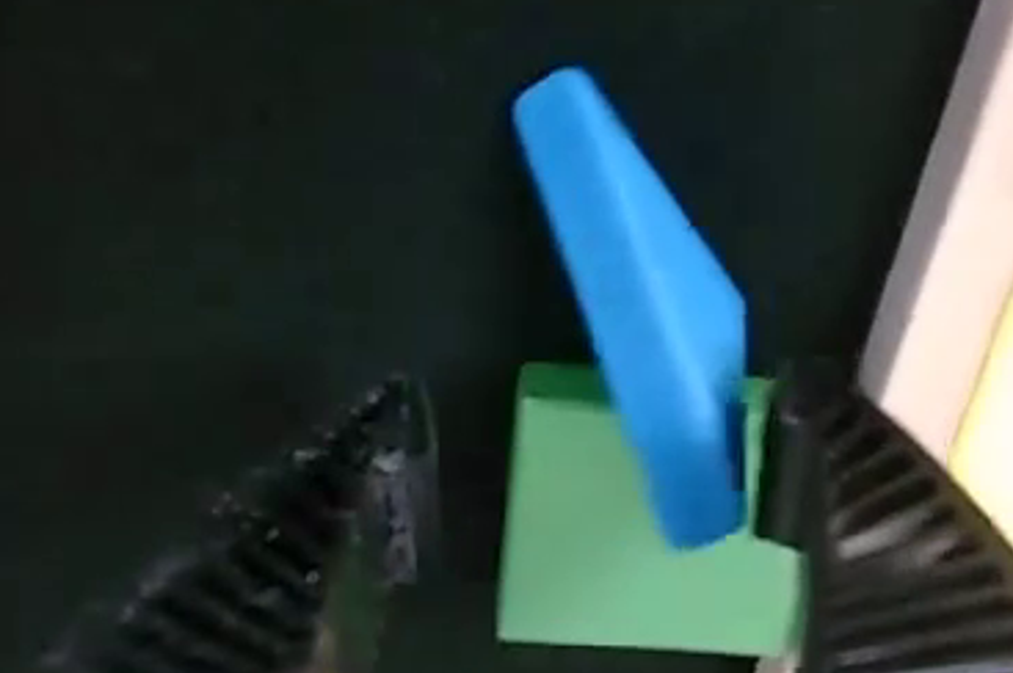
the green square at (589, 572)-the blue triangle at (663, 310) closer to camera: blue triangle
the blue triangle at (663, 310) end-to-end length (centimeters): 4.8
